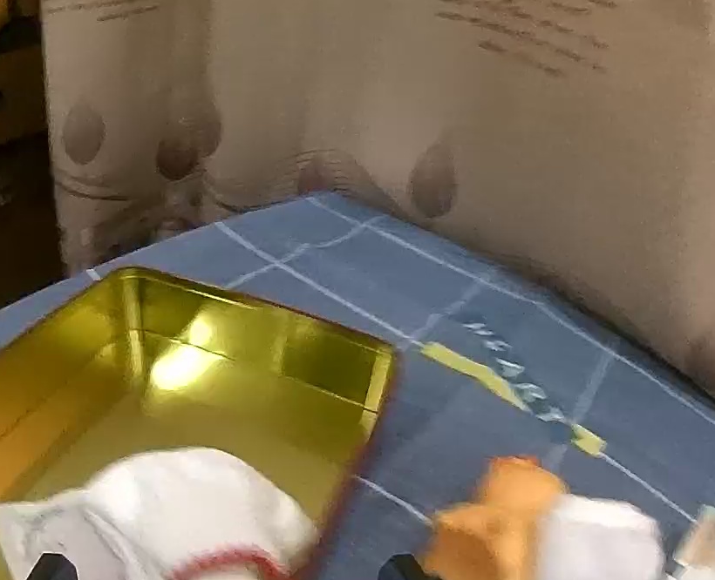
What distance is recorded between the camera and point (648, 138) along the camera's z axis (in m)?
0.34

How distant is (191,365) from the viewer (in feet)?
0.98

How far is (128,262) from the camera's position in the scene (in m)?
0.37

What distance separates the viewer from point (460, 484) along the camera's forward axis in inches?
10.35

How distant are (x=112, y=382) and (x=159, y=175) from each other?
0.48 metres

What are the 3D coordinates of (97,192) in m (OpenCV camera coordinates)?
(-0.312, -0.135, 0.609)

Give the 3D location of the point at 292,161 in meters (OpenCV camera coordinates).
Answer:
(-0.067, -0.147, 0.598)

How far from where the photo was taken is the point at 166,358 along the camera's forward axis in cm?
29.9

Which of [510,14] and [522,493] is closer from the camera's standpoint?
[522,493]

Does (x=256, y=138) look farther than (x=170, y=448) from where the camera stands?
Yes

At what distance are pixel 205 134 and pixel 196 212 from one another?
182 millimetres

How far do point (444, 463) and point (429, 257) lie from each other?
0.24 metres

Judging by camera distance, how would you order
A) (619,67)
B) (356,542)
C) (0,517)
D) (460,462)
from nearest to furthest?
(0,517)
(356,542)
(460,462)
(619,67)

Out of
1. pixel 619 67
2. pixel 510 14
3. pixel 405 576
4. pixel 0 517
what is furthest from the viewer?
pixel 510 14

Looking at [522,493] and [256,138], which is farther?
[256,138]

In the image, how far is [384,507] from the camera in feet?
0.79

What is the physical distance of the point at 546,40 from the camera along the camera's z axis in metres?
0.35

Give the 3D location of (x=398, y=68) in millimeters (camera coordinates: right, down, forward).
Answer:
(47, -209, 475)

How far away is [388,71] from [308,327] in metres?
0.31

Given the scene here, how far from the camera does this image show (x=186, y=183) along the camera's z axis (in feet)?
2.33

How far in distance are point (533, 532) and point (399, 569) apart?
119 millimetres

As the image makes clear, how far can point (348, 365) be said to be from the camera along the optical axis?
0.28 metres

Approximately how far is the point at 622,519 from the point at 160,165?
670 mm
